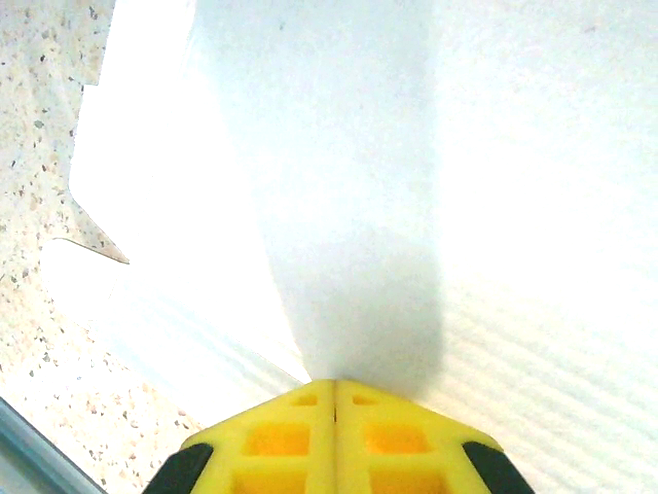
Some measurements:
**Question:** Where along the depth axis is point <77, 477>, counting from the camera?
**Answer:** 14.5cm

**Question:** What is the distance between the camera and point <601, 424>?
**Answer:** 7.3cm

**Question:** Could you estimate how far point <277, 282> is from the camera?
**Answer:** 9.8cm

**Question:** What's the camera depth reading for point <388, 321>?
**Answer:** 8.8cm

